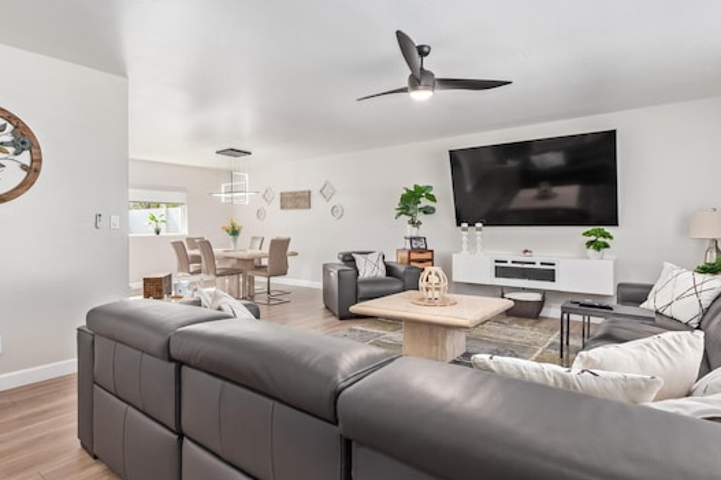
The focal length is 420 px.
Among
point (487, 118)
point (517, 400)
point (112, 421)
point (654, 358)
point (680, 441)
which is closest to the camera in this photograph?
point (680, 441)

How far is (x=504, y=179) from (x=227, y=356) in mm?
4805

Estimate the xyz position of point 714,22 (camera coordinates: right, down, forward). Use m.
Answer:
(2.20, -1.35, 2.64)

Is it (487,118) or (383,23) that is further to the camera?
(487,118)

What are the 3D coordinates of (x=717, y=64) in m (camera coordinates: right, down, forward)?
(2.82, -1.39, 3.38)

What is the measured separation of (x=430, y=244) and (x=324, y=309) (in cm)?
190

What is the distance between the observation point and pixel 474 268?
18.1 feet

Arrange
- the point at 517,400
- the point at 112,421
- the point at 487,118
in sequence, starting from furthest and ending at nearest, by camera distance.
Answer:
the point at 487,118 → the point at 112,421 → the point at 517,400

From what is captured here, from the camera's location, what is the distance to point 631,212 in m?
4.80

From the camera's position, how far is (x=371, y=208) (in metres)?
6.93

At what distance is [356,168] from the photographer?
7.08m

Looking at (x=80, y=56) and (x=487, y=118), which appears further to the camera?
(x=487, y=118)

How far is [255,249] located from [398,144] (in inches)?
130

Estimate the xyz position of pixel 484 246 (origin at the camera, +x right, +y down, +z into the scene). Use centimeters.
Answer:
(170, 9, 583)

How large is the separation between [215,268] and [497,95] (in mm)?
4375

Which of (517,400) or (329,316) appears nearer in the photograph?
(517,400)

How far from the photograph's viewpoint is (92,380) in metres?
1.96

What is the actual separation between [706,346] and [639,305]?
1.26m

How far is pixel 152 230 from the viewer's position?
305 inches

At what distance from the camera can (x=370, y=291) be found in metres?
5.07

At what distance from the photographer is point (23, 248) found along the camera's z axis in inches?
115

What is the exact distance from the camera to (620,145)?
481cm

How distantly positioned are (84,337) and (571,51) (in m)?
3.58
